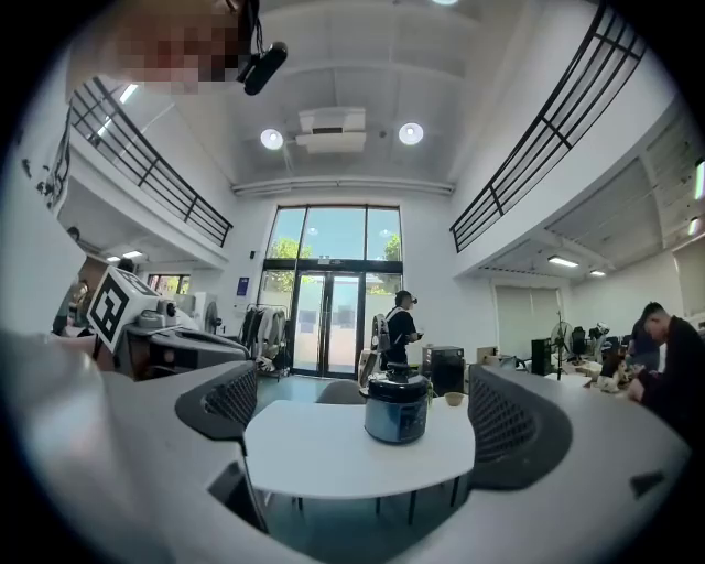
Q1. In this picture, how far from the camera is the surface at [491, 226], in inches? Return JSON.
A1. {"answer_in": 97.7}

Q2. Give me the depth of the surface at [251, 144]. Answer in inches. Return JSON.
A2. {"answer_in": 143.8}

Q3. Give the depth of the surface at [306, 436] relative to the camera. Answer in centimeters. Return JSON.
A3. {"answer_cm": 56.8}

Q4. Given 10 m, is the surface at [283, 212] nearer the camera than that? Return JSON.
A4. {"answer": true}

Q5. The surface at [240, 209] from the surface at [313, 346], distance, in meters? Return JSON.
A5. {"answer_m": 5.034}

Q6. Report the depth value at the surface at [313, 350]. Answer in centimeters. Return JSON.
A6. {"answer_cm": 397.6}

